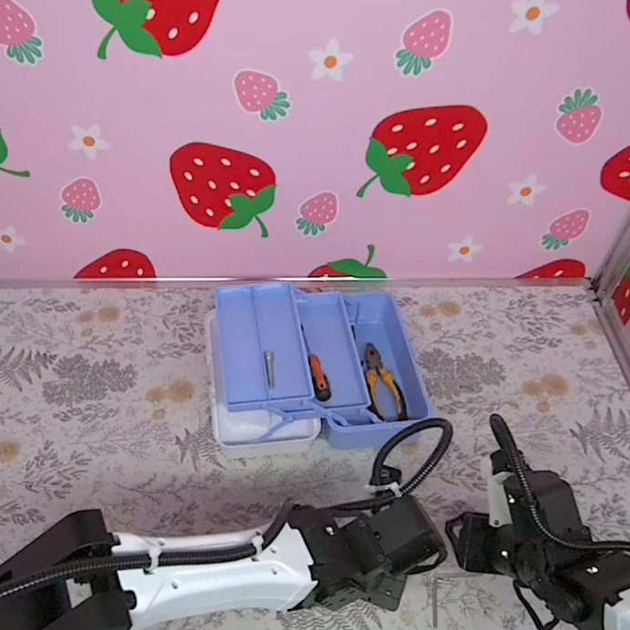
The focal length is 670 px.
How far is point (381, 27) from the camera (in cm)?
92.1
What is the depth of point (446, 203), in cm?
114.9
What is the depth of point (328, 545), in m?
0.59
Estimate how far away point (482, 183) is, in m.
1.11
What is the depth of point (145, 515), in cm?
95.5
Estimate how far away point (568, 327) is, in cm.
118.5
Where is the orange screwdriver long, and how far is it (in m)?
(319, 373), 1.002 m
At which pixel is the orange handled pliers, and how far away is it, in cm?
(377, 372), 109.1 cm
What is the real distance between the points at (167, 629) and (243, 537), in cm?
39.0
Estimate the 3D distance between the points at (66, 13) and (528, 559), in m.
0.89
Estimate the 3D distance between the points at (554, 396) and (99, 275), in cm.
83.2
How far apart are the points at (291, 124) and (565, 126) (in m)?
0.43
